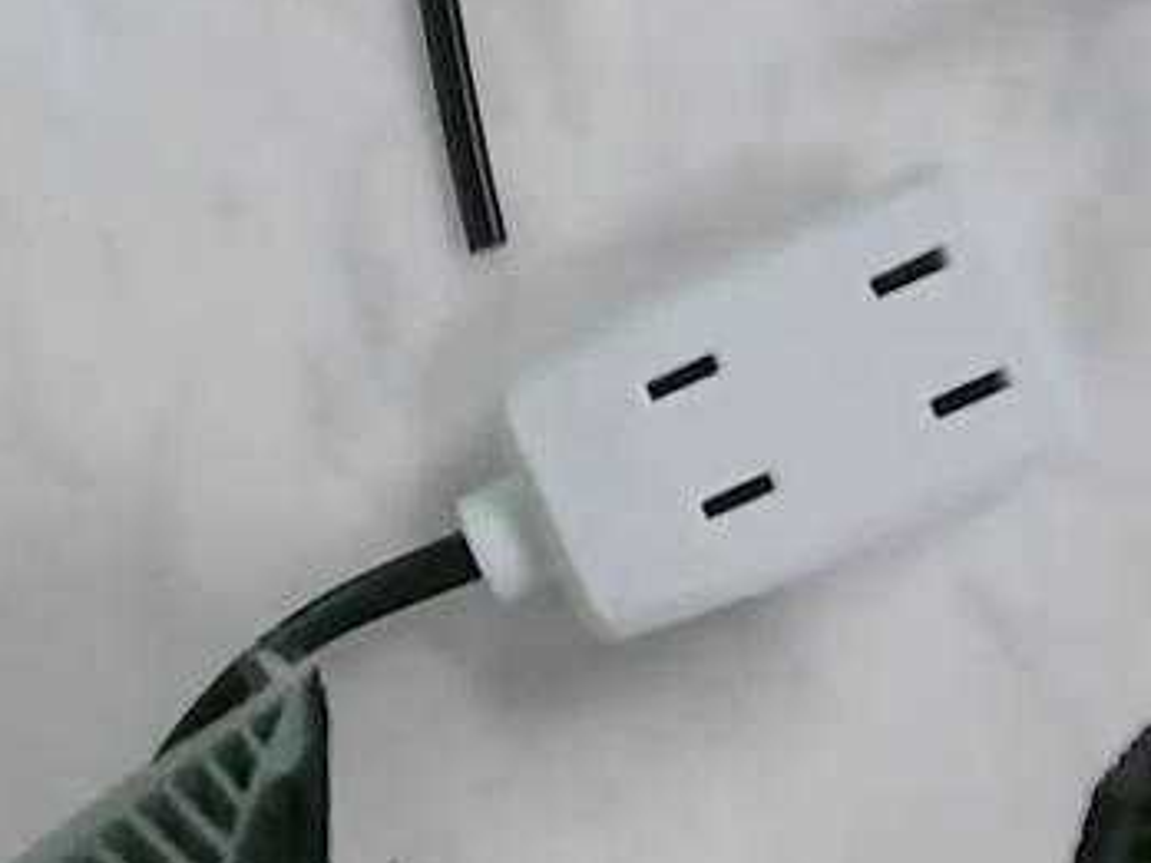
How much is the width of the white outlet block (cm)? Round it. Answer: 3 cm
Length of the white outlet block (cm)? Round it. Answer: 6 cm
